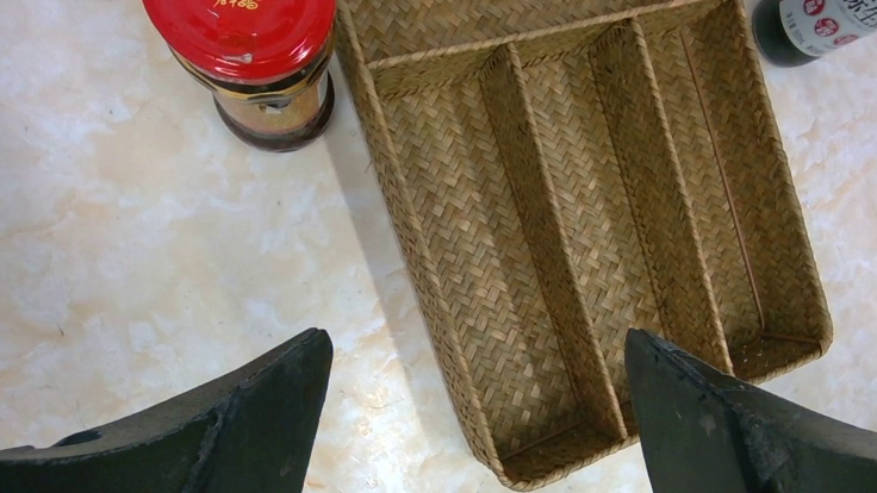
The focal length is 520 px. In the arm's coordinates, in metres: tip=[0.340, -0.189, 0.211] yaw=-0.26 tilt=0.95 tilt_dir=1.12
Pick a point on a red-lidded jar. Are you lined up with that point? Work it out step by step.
Red-lidded jar: at (247, 37)
Where the gripper would land if it went straight down: (399, 322)
Offset right in the image ≈ -0.073 m
Offset up in the image ≈ 0.108 m
Image right, in the arm's axes = (cos(yaw), sin(yaw)) = (cos(-0.26), sin(-0.26)) = (0.966, -0.257)
Image up, in the arm's axes = (-sin(yaw), cos(yaw)) = (0.257, 0.966)
Move = offset right × image right + offset up × image up = -0.073 × (0.966, -0.257) + 0.108 × (0.257, 0.966) = (-0.043, 0.123) m
Target = tip + move = (0.340, -0.189) + (-0.043, 0.123) = (0.297, -0.066) m
Distance to move = √((-0.043)² + 0.123²) = 0.130 m
Lined up (within 0.02 m)? 0.130 ≥ 0.02, so no
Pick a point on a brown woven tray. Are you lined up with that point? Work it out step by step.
Brown woven tray: at (566, 114)
Where the gripper would land if it went straight down: (399, 322)
Offset right in the image ≈ 0.114 m
Offset up in the image ≈ 0.146 m
Image right, in the arm's axes = (cos(yaw), sin(yaw)) = (cos(-0.26), sin(-0.26)) = (0.966, -0.257)
Image up, in the arm's axes = (-sin(yaw), cos(yaw)) = (0.257, 0.966)
Move = offset right × image right + offset up × image up = 0.114 × (0.966, -0.257) + 0.146 × (0.257, 0.966) = (0.148, 0.112) m
Target = tip + move = (0.340, -0.189) + (0.148, 0.112) = (0.488, -0.077) m
Distance to move = √(0.148² + 0.112²) = 0.186 m
Lined up (within 0.02 m)? 0.186 ≥ 0.02, so no
